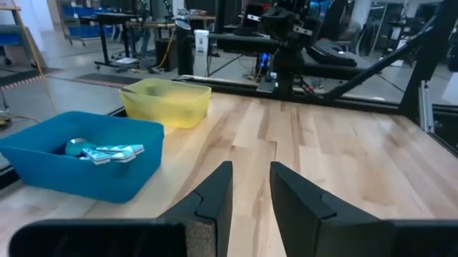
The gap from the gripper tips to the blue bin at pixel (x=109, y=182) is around 24.2 cm.
